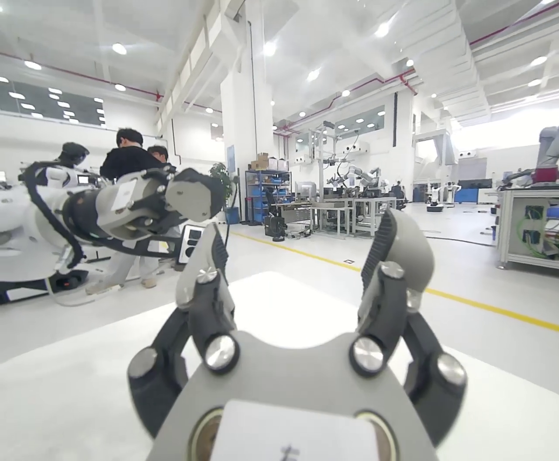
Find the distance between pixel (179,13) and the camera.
437 centimetres
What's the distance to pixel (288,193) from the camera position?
555 centimetres
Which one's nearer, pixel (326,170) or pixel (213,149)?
pixel (326,170)
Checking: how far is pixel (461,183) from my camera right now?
631 centimetres
